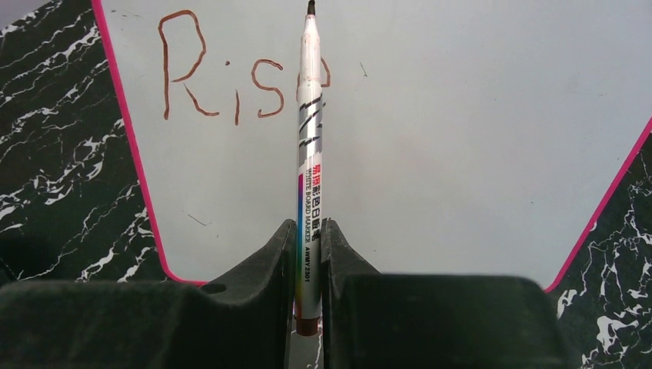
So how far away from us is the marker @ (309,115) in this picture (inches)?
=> 5.2 inches.
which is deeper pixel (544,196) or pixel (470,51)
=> Pixel (544,196).
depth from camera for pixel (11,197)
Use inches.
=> 15.7 inches.
